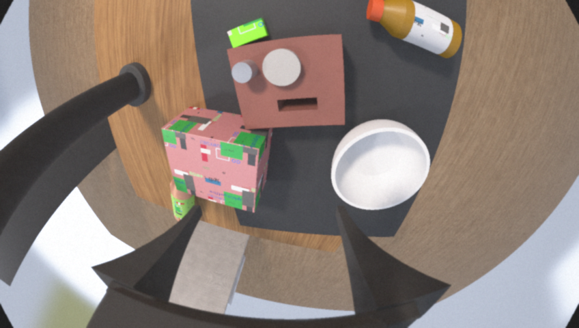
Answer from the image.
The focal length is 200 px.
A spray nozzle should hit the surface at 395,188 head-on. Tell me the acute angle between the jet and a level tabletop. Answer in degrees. 14
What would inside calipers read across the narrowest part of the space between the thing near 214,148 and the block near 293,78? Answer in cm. 0.5
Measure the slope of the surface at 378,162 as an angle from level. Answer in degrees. 0
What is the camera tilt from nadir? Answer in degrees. 38
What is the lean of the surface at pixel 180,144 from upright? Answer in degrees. 90
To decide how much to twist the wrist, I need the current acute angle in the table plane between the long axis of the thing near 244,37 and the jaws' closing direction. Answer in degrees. 15
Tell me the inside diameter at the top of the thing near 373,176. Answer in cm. 13.8
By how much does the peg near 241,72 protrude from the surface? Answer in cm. 2.3
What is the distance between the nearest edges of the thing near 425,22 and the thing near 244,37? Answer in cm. 12.9
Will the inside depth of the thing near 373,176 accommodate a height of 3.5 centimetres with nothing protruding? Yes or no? Yes
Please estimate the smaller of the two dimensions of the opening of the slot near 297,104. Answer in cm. 1.6
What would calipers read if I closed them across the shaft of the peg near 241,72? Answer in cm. 2.4
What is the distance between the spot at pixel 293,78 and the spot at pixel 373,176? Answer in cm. 22.4
